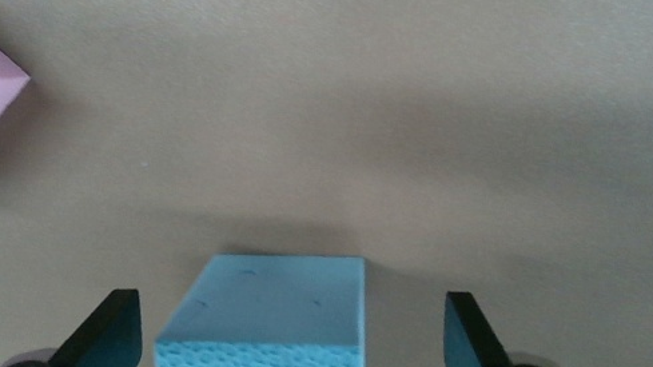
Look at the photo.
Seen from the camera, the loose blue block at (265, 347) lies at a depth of 15 centimetres.
